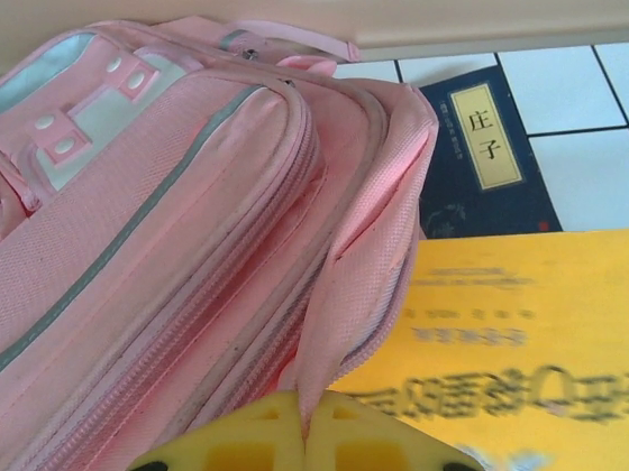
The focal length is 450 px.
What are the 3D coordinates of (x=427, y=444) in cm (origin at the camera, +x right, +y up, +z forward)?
(1.8, -3.3, 6.9)

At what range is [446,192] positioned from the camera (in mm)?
357

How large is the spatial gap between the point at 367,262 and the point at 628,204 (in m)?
0.379

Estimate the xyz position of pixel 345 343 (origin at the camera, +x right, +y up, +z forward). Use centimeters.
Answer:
(0.7, -2.3, 9.5)

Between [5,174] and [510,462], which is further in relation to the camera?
[5,174]

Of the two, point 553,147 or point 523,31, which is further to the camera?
point 523,31

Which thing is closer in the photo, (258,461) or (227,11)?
(258,461)

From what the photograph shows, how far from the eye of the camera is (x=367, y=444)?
7.1 centimetres

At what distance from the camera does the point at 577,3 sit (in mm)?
448

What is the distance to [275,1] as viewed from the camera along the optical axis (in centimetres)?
39.5

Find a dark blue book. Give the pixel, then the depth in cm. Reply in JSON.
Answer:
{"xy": [481, 148], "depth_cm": 36.3}

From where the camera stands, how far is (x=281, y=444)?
2.70 inches

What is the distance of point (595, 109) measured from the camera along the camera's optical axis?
423 mm

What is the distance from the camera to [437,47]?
44.5cm

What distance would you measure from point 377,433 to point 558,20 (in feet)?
1.693

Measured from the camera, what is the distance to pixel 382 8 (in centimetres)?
41.9

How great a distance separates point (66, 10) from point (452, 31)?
1.157 feet

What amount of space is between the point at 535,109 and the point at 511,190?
0.402 feet
